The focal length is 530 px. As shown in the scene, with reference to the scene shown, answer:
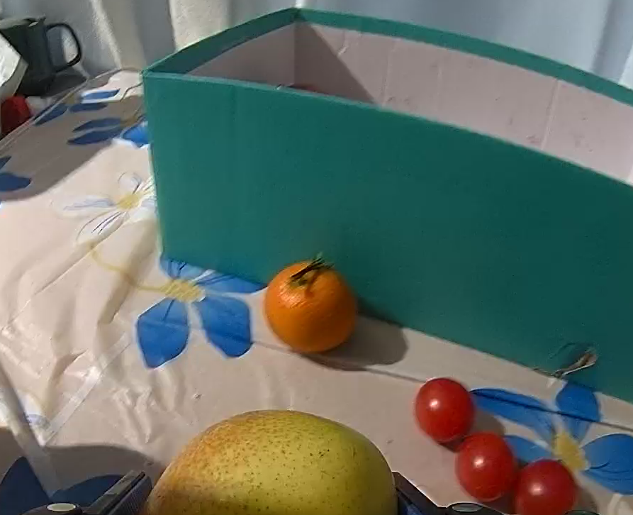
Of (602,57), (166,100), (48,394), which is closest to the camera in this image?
(48,394)

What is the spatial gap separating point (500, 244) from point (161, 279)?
173 mm

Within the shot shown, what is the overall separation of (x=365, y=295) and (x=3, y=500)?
7.39 inches

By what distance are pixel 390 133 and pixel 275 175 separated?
0.06 metres

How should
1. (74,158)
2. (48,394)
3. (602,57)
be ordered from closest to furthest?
(48,394) < (74,158) < (602,57)

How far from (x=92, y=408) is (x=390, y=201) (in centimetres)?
15.4

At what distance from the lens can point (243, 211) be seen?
0.25 metres

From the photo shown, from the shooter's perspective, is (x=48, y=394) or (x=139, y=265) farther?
(x=139, y=265)

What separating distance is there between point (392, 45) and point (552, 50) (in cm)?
21.9

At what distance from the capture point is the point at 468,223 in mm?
214

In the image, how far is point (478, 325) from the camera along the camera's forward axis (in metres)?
0.24

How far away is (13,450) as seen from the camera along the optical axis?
0.598 ft

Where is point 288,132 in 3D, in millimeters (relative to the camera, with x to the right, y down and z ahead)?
(-11, -53, 220)

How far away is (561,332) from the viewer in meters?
0.23

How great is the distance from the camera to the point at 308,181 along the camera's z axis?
230mm

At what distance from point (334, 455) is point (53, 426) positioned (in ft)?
0.49

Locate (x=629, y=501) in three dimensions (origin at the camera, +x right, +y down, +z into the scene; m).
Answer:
(0.142, 0.098, 0.185)

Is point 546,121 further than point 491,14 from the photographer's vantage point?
No

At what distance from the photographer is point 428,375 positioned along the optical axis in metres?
0.24

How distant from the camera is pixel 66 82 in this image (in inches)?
22.06

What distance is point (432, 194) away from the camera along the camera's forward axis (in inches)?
8.38

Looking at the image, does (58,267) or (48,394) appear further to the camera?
(58,267)

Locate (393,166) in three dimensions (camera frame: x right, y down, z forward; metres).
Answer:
(0.031, -0.037, 0.212)
